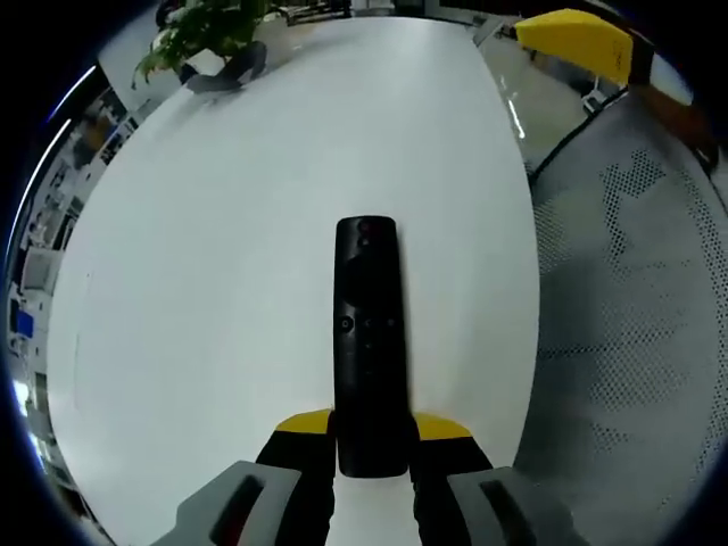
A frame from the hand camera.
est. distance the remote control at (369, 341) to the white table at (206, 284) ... 5.5 inches
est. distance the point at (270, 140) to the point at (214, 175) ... 2.8 inches
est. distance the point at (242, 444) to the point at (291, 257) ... 5.4 inches
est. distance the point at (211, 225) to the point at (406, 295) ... 7.1 inches
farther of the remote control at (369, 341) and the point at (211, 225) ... the point at (211, 225)
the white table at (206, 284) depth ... 6.1 inches
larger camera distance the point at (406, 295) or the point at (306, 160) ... the point at (306, 160)
